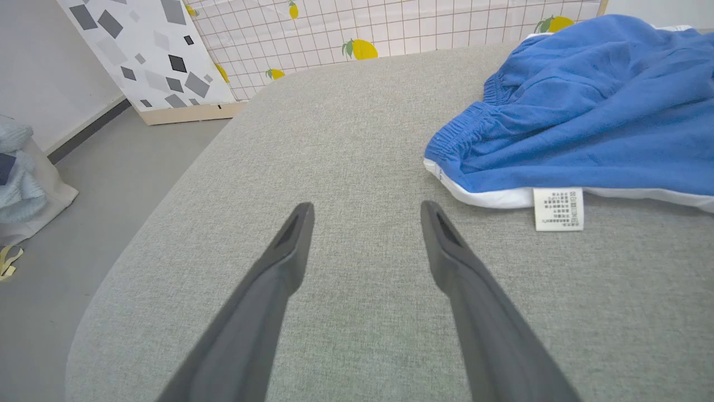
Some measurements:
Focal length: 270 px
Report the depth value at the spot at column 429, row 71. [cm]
Around 34.3cm.
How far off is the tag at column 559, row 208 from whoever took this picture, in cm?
The camera is 17.0cm from the tag at column 559, row 208.
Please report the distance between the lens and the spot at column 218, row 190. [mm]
Roughly 271mm.
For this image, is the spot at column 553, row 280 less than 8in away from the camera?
yes
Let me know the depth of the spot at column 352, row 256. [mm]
Maybe 187mm.
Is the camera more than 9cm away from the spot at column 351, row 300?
yes
